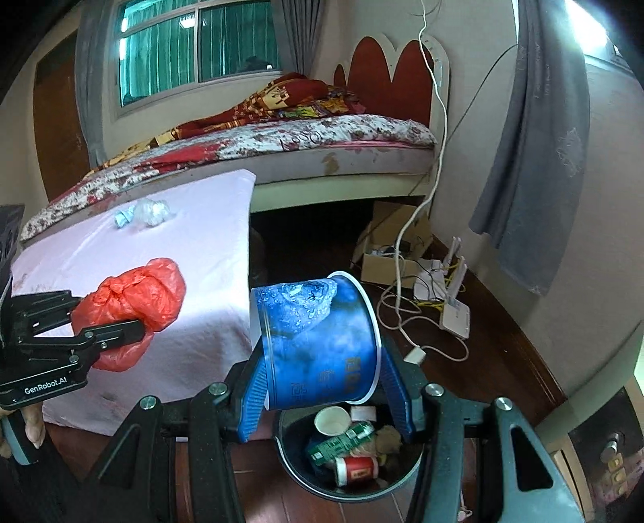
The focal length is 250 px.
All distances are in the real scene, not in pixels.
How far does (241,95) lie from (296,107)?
80.2 cm

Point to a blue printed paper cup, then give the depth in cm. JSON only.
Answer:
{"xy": [318, 342], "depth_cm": 10.4}

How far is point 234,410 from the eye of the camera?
0.224 ft

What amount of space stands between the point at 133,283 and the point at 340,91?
64.94 inches

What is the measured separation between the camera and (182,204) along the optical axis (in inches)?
18.55

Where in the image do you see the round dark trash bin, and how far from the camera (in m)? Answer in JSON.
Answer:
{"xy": [411, 467], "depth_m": 0.268}

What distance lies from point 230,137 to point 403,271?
0.771 metres

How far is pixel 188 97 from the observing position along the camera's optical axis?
142.0cm

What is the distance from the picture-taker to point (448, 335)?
27.99 inches

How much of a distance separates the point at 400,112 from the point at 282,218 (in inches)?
32.28

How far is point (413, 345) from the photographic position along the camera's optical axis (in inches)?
27.00

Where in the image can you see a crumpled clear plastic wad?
(155, 211)

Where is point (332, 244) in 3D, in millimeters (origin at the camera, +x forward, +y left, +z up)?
(1107, -33, 147)

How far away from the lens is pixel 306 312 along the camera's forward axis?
0.109 m

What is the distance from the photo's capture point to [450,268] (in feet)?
2.990

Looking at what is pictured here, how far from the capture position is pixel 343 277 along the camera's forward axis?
0.437 ft

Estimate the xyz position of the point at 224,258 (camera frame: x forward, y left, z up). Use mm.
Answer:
(299, 128, 24)

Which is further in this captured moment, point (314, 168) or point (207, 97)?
point (207, 97)

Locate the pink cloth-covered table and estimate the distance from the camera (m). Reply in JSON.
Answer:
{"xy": [209, 250], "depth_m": 0.317}

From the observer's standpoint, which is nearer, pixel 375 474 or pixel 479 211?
pixel 375 474

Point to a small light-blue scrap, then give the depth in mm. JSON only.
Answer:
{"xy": [123, 217], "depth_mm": 418}
